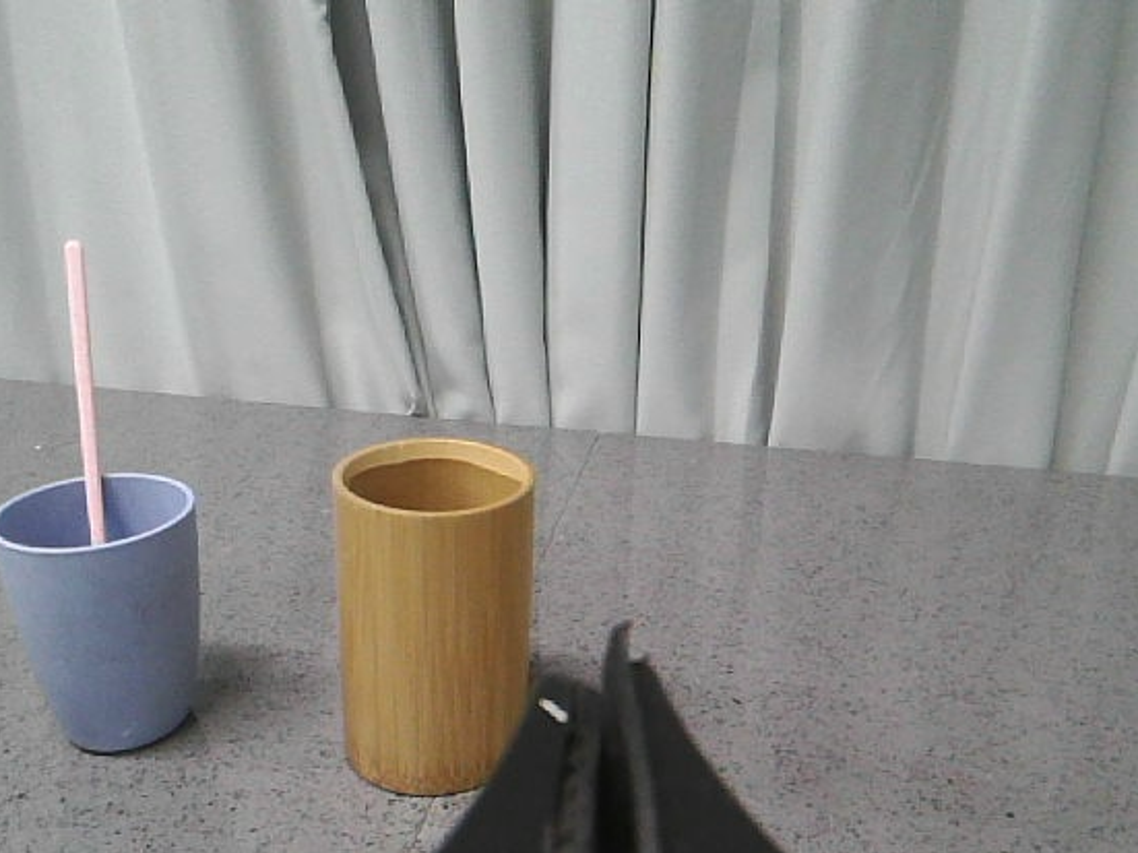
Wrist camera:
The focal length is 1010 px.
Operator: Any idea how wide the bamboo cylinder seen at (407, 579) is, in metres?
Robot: 0.077
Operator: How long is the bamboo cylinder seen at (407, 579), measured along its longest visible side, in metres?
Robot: 0.150
